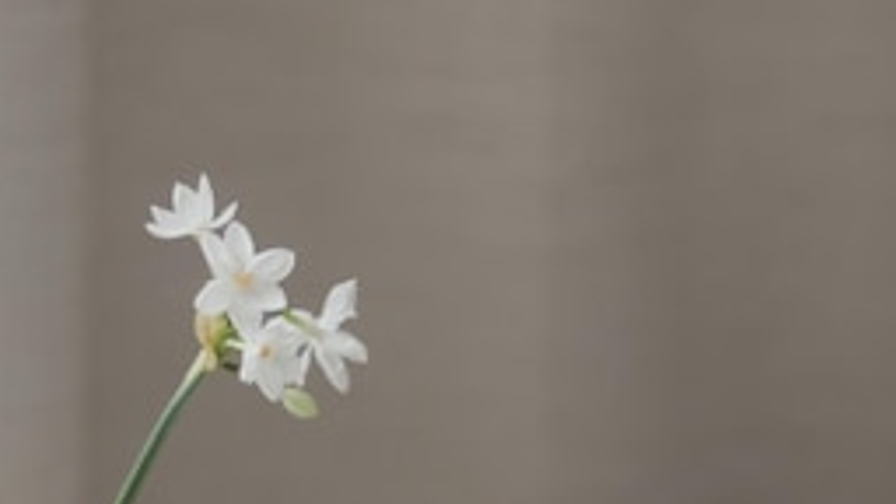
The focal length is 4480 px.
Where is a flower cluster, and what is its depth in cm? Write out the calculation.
Pixel: (260, 306)
Edges: (173, 194), (337, 390)
Size in the image = sqrt((337 - 173)^2 + (390 - 194)^2) = 256 px
Physical size: about 6.2 cm
Distance from the camera = focal length * physical size / size in the image = 4480 * 6.2 / 256 = 108.5 cm
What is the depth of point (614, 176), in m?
1.356
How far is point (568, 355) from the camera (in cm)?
136.7
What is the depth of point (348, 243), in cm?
132.0
